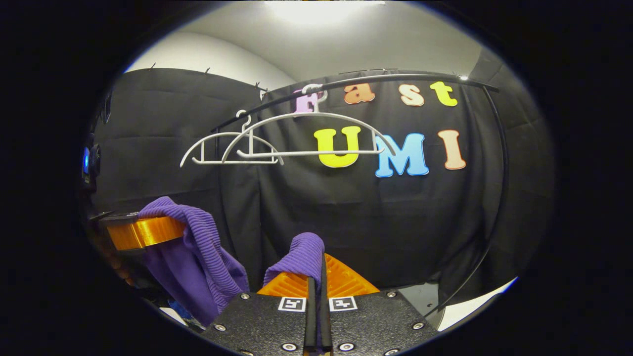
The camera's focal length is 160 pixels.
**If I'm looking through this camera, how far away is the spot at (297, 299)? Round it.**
about 6 cm

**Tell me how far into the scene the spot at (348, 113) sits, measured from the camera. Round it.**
about 103 cm

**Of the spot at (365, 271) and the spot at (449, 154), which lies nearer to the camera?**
the spot at (449, 154)

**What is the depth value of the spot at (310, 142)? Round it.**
about 114 cm

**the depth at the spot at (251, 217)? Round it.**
about 108 cm

